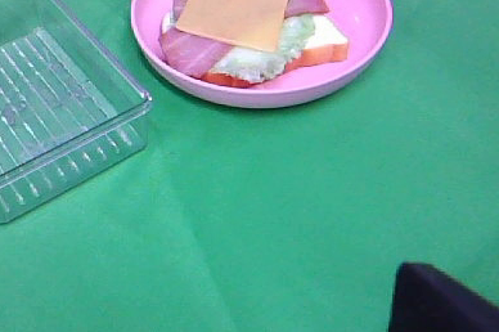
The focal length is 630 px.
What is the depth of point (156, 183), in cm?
44.5
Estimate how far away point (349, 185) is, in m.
0.436
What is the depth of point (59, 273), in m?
0.403
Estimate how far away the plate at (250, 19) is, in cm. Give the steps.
Actual span ≈ 20.7 cm
Opposite edges: (131, 19), (391, 19)
Span in the image = 391 − 131 = 260 px
Depth = focal length × actual span / span in the image = 630 × 20.7 / 260 = 50.2 cm
